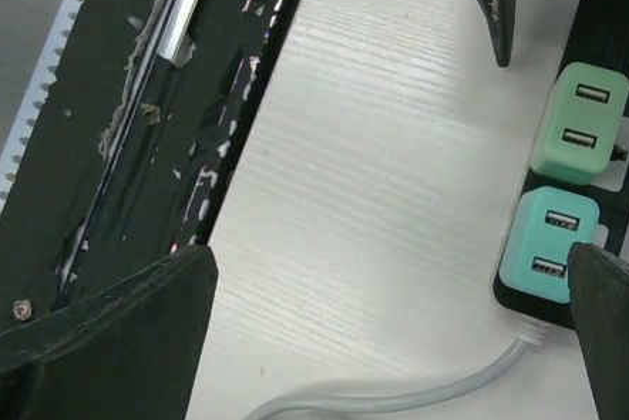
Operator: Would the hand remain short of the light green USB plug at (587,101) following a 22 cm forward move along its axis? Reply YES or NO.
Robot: NO
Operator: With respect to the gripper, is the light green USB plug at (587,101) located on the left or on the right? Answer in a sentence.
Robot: To line up with the light green USB plug at (587,101), the gripper must shift right.
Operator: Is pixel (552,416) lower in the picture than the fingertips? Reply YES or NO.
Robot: YES.
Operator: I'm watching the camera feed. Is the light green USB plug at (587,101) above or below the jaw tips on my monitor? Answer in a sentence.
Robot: The light green USB plug at (587,101) appears above the jaw tips in the picture.
